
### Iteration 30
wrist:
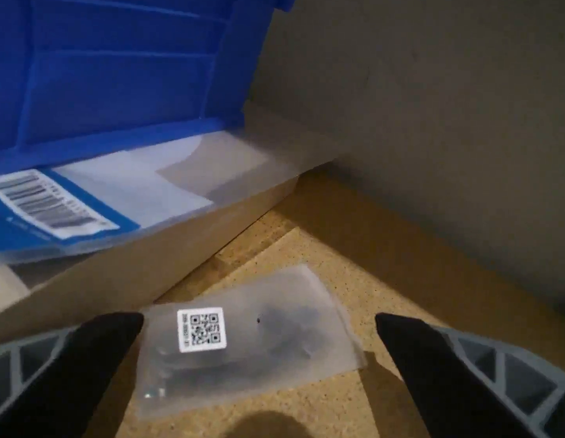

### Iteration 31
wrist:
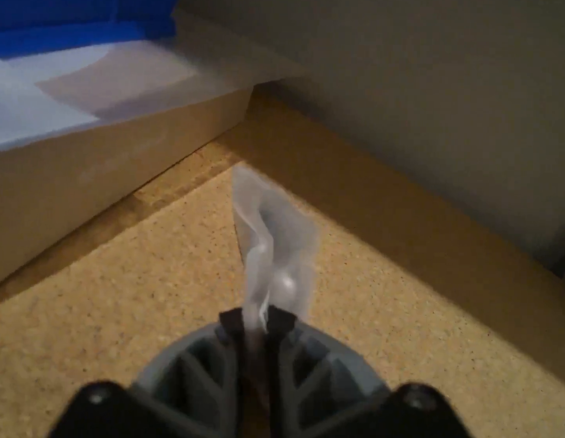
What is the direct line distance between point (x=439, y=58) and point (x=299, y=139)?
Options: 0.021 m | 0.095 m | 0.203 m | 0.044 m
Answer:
0.095 m
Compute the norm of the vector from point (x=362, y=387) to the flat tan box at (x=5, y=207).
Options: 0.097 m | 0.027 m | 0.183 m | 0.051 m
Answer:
0.097 m
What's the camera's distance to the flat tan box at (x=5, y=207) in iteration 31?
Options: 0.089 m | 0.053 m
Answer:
0.089 m
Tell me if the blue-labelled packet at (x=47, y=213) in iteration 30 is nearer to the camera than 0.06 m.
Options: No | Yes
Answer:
No
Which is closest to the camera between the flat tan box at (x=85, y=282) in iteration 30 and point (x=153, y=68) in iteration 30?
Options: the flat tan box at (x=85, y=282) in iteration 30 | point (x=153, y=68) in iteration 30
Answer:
the flat tan box at (x=85, y=282) in iteration 30
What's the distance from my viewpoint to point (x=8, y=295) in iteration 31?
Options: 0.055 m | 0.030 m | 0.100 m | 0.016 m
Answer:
0.100 m
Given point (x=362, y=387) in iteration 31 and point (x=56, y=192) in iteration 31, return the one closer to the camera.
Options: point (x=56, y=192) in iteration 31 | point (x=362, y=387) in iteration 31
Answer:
point (x=362, y=387) in iteration 31
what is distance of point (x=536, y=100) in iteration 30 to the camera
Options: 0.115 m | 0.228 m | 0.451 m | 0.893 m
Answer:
0.228 m
